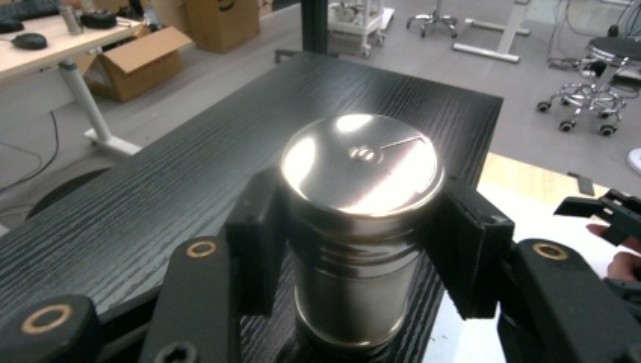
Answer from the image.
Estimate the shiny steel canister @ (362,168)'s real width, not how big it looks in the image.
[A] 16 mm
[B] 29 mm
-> [B] 29 mm
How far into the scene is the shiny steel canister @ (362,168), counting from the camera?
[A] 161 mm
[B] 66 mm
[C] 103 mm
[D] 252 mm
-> [B] 66 mm
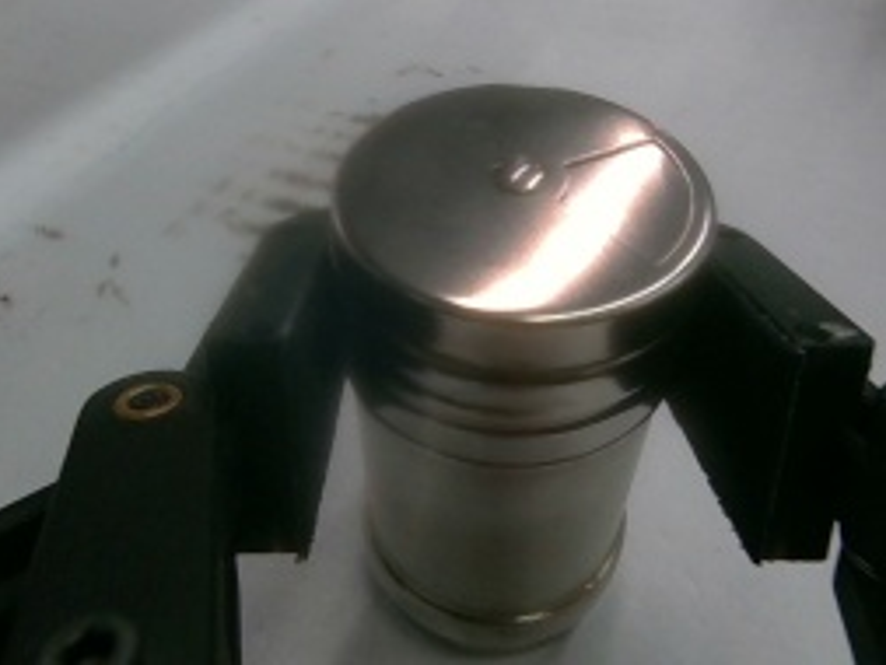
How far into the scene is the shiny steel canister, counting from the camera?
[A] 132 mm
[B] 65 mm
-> [B] 65 mm
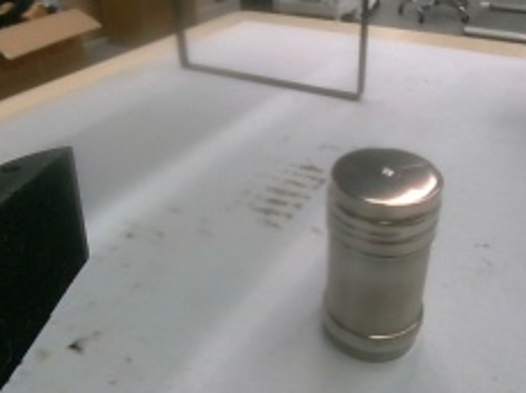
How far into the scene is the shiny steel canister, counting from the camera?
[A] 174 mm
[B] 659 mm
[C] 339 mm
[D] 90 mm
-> [A] 174 mm
